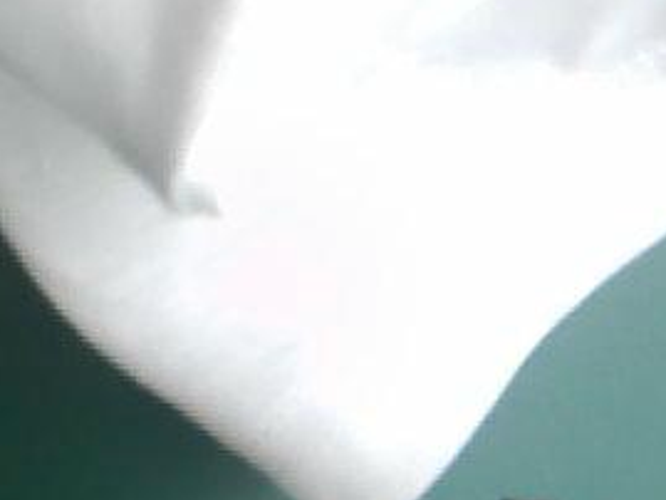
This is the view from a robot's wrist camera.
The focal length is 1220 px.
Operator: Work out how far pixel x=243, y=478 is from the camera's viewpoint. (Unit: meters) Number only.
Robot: 0.16
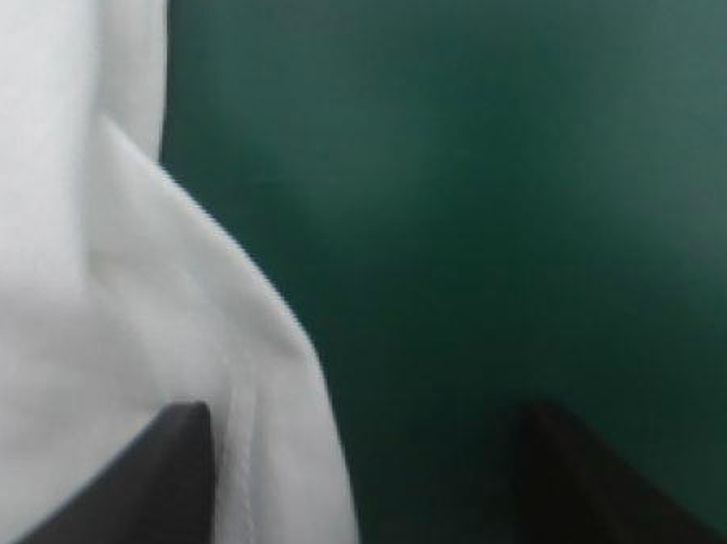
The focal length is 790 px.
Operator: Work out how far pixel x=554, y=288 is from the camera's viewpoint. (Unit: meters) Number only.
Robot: 0.11
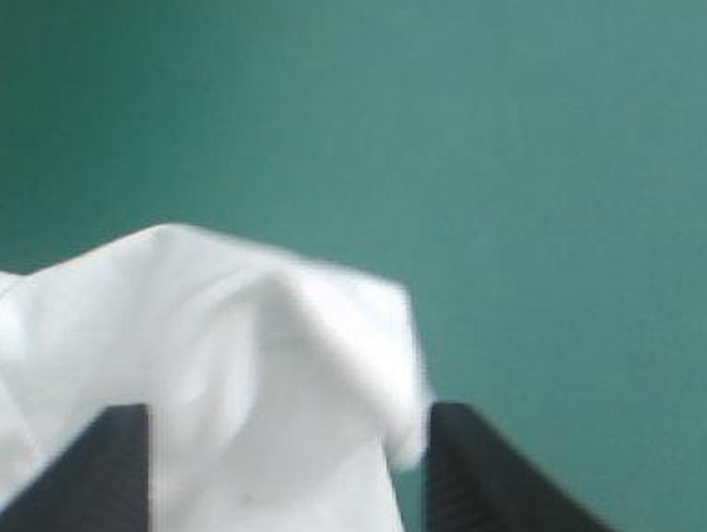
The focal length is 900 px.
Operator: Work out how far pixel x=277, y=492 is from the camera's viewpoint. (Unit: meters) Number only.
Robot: 0.23
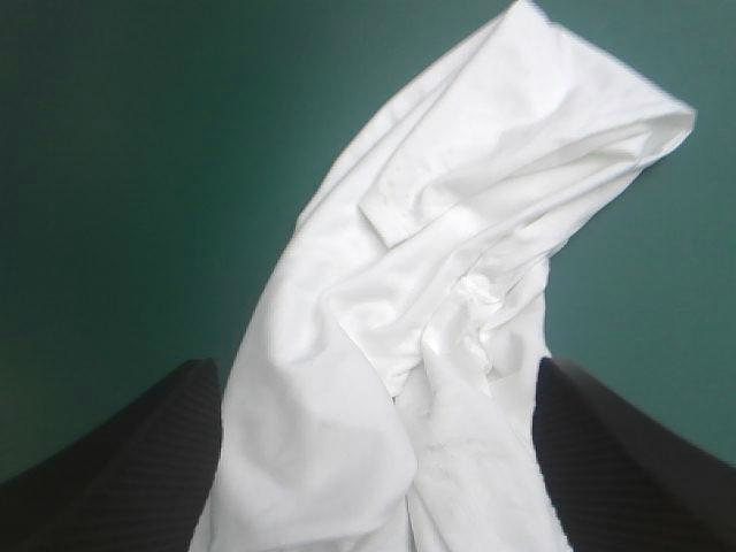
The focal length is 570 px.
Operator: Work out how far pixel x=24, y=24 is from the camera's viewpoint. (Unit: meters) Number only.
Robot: 0.41
